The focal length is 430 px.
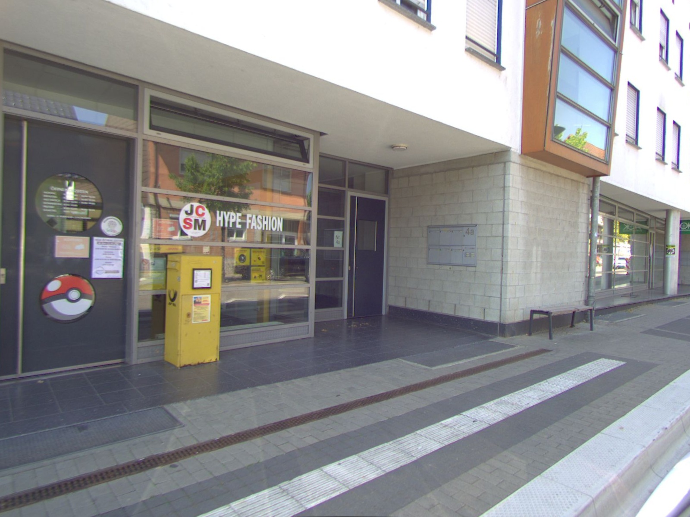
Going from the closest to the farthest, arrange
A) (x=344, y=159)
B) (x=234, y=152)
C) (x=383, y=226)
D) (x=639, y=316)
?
(x=234, y=152), (x=344, y=159), (x=383, y=226), (x=639, y=316)

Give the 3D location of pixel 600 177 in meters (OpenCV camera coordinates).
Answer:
(5.36, -1.64, 8.96)

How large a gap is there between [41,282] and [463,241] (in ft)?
20.4

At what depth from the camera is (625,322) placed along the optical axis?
913 cm

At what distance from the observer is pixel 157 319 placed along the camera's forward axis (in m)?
5.01

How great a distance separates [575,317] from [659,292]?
8614 mm

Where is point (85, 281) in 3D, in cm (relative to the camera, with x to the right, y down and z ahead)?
(-277, 24, 458)

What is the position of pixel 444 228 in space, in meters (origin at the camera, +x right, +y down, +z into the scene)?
(1.87, -0.55, 8.02)

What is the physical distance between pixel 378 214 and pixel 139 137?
5121mm

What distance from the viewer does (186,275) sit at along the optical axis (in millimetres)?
4754

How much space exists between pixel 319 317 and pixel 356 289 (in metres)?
1.07

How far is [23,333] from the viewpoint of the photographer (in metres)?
4.07

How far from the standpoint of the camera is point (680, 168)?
45.2ft

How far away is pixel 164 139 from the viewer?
4889 mm

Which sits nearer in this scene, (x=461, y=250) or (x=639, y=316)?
(x=461, y=250)

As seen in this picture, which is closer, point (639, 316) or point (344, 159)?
point (344, 159)

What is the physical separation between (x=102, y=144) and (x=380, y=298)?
5.84 meters

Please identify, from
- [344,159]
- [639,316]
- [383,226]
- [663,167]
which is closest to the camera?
[344,159]

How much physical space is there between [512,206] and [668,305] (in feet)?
28.0

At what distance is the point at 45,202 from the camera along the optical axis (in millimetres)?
4302

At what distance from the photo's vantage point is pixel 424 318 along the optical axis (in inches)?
330

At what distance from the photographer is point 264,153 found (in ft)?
19.1

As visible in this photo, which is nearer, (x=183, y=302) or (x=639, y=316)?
(x=183, y=302)
